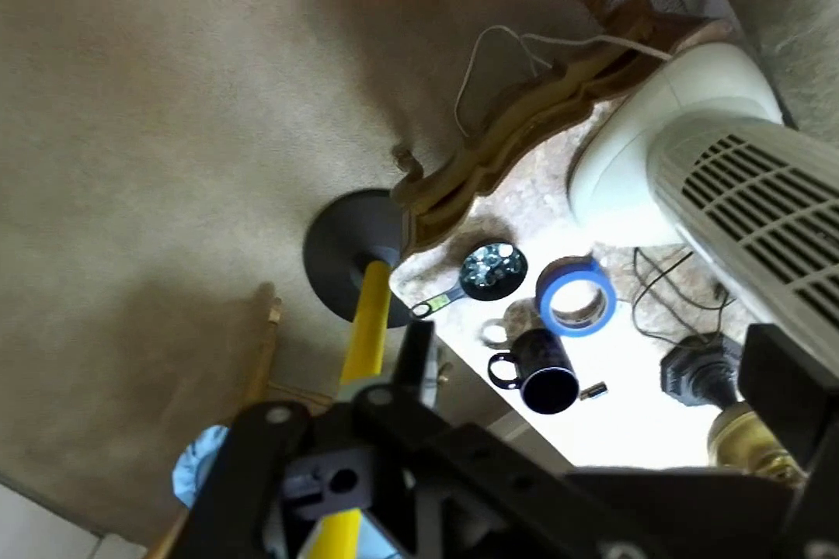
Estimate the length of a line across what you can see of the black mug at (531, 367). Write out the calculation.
Physical size ≈ 11.6 cm
Opposite edges: (513, 343), (563, 410)
Size in the image = √((563 − 513)² + (410 − 343)²) = 84 px
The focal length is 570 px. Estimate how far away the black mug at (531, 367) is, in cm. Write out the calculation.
Depth = focal length × physical size ÷ size in the image = 570 × 11.6 ÷ 84 = 78.7 cm
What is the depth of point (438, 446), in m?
0.092
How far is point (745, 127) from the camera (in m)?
0.512
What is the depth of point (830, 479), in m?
0.085
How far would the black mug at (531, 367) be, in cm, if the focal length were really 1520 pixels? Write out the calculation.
Depth = focal length × physical size ÷ size in the image = 1520 × 11.6 ÷ 84 = 209.9 cm
